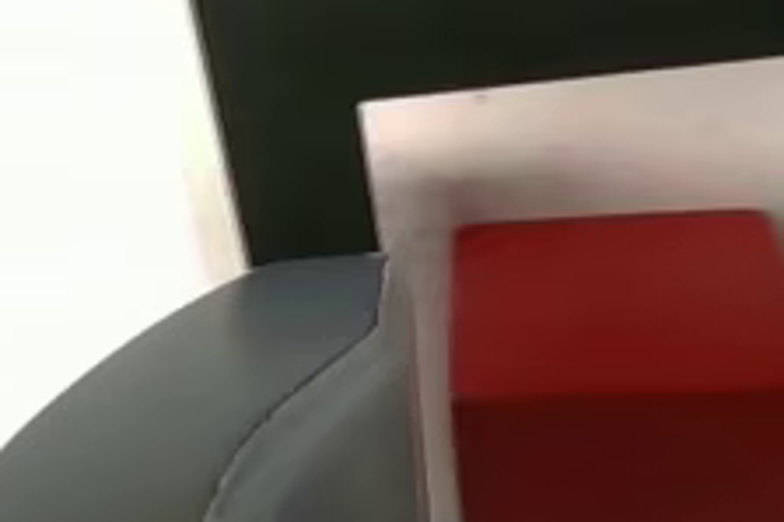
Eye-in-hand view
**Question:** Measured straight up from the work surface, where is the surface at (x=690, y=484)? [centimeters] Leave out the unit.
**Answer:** 4.1

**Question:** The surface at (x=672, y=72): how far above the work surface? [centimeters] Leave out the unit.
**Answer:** 0.0

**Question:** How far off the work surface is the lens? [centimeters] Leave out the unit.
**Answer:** 15.8

